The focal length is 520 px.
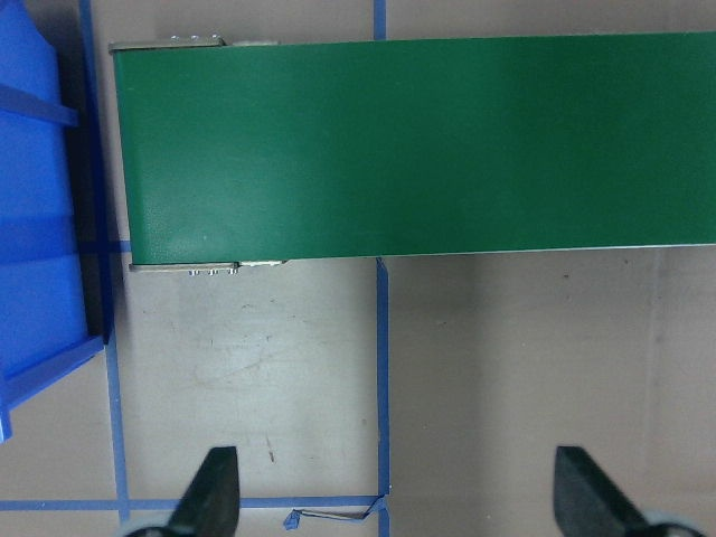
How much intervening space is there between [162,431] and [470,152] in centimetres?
35.7

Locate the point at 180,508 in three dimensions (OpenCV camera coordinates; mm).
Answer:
(-39, 52, 113)

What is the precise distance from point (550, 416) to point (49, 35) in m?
0.537

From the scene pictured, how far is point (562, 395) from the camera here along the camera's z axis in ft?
1.531

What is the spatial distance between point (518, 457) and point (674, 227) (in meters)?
0.239

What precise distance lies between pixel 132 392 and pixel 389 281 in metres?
0.249

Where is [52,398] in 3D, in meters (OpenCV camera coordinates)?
(-0.275, 0.114, 0.461)

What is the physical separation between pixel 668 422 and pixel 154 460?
1.536 ft

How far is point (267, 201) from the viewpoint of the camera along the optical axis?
37.4 centimetres

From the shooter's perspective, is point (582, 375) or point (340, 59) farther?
point (582, 375)

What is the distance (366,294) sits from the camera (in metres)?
0.452

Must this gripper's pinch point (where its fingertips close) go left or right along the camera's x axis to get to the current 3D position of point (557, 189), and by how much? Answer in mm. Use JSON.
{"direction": "right", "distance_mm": 129}

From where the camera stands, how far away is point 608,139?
14.63 inches

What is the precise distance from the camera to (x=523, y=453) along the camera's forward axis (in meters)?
0.473

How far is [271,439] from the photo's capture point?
0.469 m

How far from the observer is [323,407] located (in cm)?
46.5

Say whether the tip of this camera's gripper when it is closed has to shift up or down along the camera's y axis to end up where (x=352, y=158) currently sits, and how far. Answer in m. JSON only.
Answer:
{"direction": "up", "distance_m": 0.138}

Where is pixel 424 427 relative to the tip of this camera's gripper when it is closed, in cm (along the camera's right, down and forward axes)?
(4.5, 8.5, 30.9)

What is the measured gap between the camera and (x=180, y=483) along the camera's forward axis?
1.552 feet

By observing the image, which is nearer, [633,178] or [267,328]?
[633,178]

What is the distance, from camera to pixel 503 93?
0.367m

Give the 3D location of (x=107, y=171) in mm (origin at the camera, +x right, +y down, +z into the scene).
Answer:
(-213, -83, 436)

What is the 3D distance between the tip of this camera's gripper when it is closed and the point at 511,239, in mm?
250

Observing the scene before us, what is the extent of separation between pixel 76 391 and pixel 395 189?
334 millimetres

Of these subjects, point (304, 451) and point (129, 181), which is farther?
point (304, 451)
